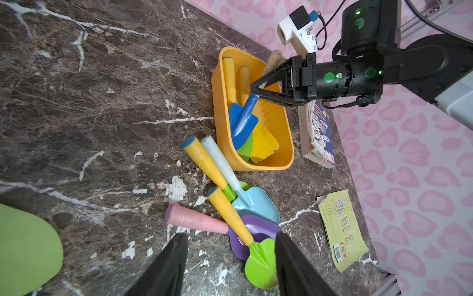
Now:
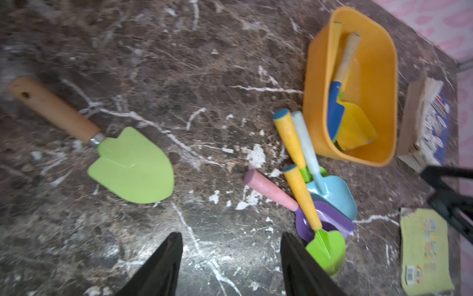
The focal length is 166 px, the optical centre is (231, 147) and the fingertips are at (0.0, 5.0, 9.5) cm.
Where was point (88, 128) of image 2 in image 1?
out of view
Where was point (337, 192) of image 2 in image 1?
[260, 201]
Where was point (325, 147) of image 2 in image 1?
[237, 163]
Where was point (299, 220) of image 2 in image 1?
[234, 240]
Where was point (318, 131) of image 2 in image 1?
[229, 150]
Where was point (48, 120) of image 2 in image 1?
out of view
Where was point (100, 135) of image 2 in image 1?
out of view
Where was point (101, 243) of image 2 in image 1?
out of view
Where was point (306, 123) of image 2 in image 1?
[218, 145]
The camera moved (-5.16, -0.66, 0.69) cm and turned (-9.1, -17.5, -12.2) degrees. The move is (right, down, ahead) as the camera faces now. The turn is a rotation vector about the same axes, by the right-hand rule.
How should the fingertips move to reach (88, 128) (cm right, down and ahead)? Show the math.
Match in image 1: out of view, so can't triangulate
Depth by eye: about 19.1 cm
Right of the camera: about -16.4 cm
Down from the camera: about -2.0 cm
From the fingertips = (right, down, depth) - fingertips = (-16.4, -2.0, 19.1) - (0.0, 5.0, 9.5) = (-16.4, -7.0, 9.6) cm
Between the fingers? no
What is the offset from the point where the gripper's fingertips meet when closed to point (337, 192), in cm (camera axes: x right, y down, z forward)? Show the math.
Match in image 1: (260, 201)
Lens distortion: small
Without the rotation = (260, 201) rotated by (9.1, 17.5, 12.2) degrees = (304, 187)
Shift in x = 304 - 337 = -33 px
Pixels from centre = 304 - 231 = 73 px
Depth = (focal length * move right - pixels from centre * move ahead) / shift = (166 * (-5.16) - 73 * 0.69) / (-33) = (-856.56 - 50.37) / (-33) = -906.93 / (-33) = 27.5 cm
Right of the camera: about 17.7 cm
Down from the camera: about 6.9 cm
From the fingertips = (right, down, depth) - fingertips = (17.7, 6.9, 27.5) - (0.0, 5.0, 9.5) = (17.7, 1.9, 18.0) cm
Between the fingers? no
